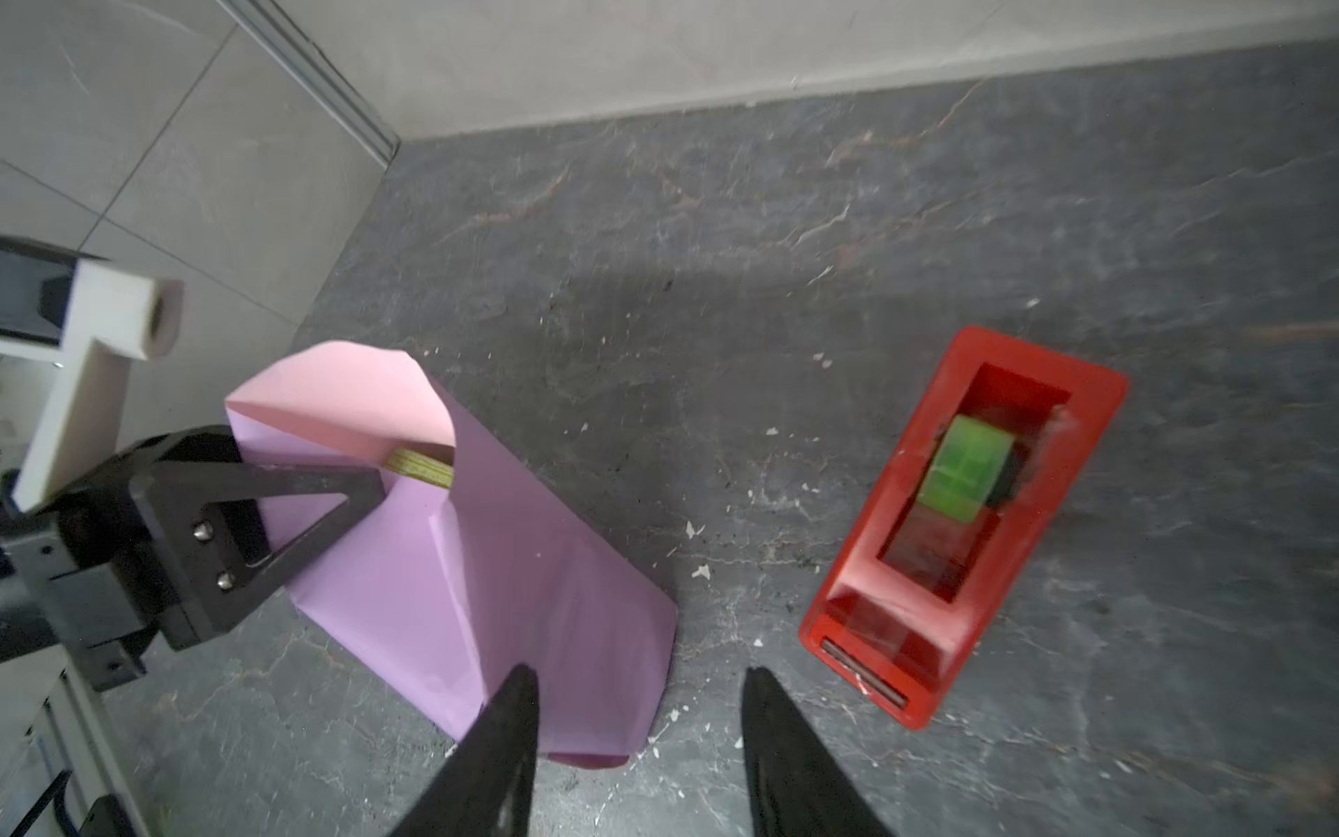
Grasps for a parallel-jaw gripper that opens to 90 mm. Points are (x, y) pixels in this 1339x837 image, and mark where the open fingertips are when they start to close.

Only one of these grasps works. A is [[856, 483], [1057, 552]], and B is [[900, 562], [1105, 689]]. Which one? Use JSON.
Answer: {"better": "A", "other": "finger_hits_object"}

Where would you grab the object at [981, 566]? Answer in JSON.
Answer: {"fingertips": [[852, 472], [1054, 584]]}

